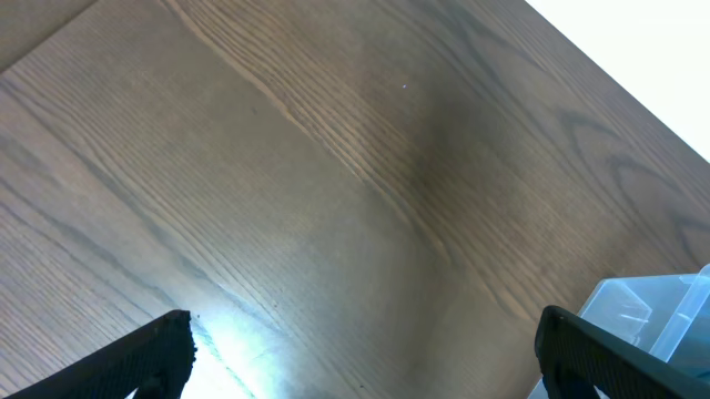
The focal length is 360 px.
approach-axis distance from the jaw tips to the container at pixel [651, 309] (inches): 8.1
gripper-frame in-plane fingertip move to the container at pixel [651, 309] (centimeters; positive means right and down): [+29.9, +18.6]
